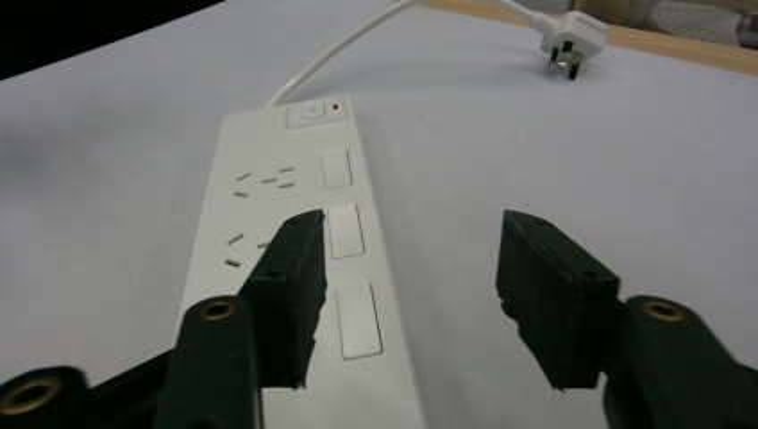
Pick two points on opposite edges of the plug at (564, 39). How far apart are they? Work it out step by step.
True size: about 5.0 cm
Endpoints: (531, 23), (593, 54)
Size in the image = sqrt((593 - 531)^2 + (54 - 23)^2) = 69 px
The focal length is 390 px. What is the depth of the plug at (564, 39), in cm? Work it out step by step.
Depth = focal length * true size / size in the image = 390 * 5.0 / 69 = 28.3 cm
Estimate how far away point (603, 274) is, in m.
0.070
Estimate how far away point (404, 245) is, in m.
0.194
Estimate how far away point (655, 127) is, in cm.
23.8
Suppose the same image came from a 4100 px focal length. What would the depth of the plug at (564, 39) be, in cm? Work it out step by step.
Depth = focal length * true size / size in the image = 4100 * 5.0 / 69 = 297.1 cm
